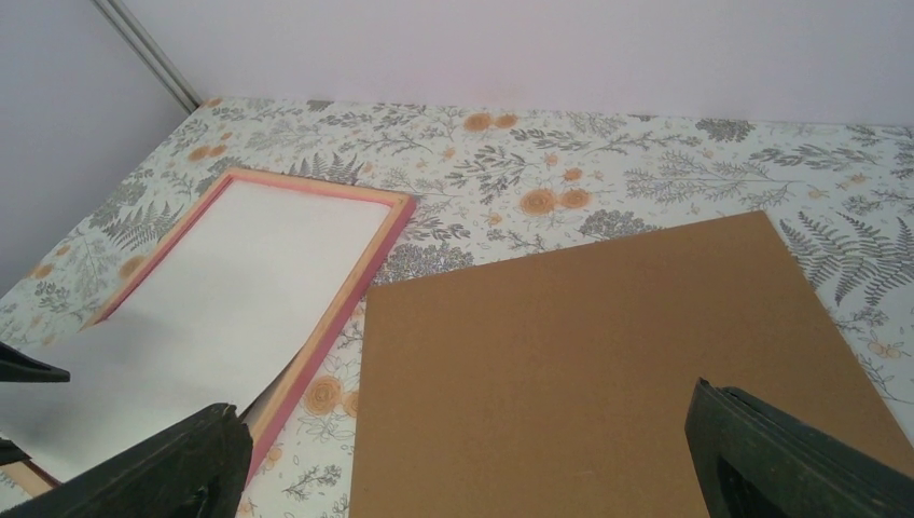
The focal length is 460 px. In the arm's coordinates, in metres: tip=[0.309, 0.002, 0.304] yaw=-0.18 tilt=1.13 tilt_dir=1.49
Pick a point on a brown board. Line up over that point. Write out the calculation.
Brown board: pixel (538, 356)
Spot straight below the gripper: below the picture
Error right in the picture ≈ 0.001 m
Error up in the picture ≈ 0.162 m
Picture right, in the arm's axes = (cos(yaw), sin(yaw)) = (cos(-0.18), sin(-0.18)) = (0.984, -0.179)
Picture up, in the arm's axes = (-sin(yaw), cos(yaw)) = (0.179, 0.984)
Move = error right × picture right + error up × picture up = 0.001 × (0.984, -0.179) + 0.162 × (0.179, 0.984) = (0.030, 0.159) m
Target = tip + move = (0.309, 0.002) + (0.030, 0.159) = (0.339, 0.161) m
Length of the move = √(0.030² + 0.159²) = 0.162 m
Lined up already (within 0.02 m)? 0.162 ≥ 0.02, so no
